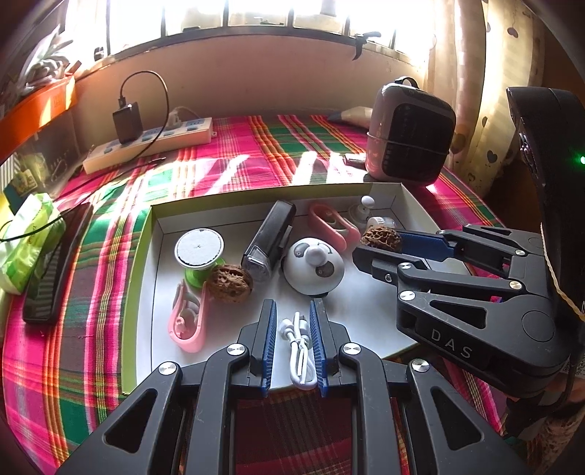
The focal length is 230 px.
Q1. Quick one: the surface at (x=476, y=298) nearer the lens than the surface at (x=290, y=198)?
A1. yes

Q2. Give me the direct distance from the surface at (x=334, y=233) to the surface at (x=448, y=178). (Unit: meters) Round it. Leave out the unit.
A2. 0.32

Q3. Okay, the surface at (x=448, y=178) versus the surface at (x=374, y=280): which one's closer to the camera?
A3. surface at (x=374, y=280)

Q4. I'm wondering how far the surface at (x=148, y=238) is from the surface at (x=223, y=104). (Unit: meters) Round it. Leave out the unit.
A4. 0.41

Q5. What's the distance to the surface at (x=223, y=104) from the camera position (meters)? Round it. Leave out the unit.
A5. 0.41

